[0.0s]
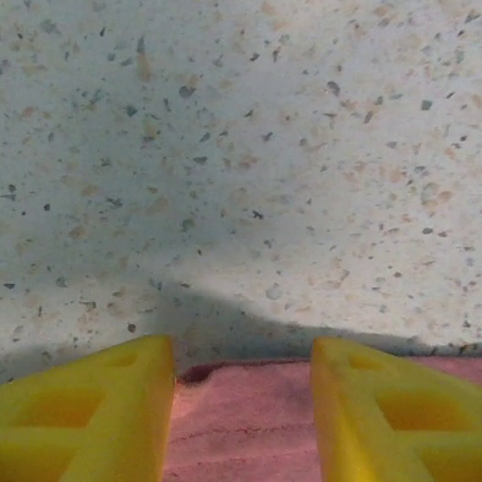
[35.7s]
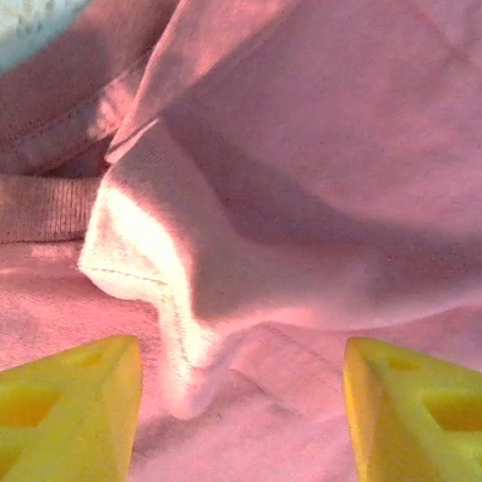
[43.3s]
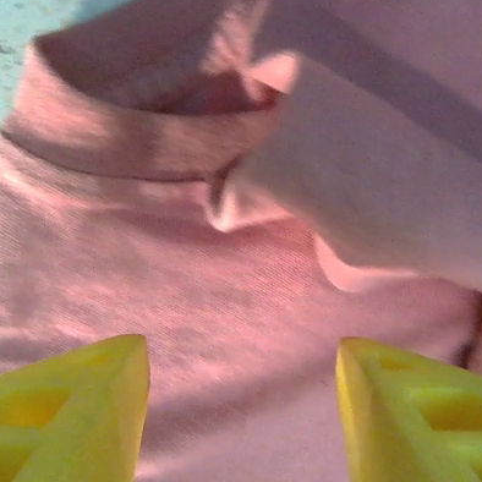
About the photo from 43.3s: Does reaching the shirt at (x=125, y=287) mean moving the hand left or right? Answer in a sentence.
With respect to the fingers, the shirt at (x=125, y=287) is located on the left.
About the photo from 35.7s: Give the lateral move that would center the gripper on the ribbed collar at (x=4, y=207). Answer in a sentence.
The lateral move that lines the hand up with the ribbed collar at (x=4, y=207) is 5.8 cm left.
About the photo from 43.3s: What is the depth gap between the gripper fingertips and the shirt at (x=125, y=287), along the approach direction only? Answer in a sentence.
The approach-axis offset between the TCP and the shirt at (x=125, y=287) is 3.6 cm.
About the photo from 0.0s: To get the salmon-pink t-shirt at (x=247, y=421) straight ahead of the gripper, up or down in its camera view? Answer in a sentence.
Per the wrist feed, pointing the jaws at the salmon-pink t-shirt at (x=247, y=421) needs a move down.
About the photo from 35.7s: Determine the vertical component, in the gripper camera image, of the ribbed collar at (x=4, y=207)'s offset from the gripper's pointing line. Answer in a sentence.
In the gripper's frame, the ribbed collar at (x=4, y=207) sits relative to its pointing line, up or down, at 1.6 cm up.
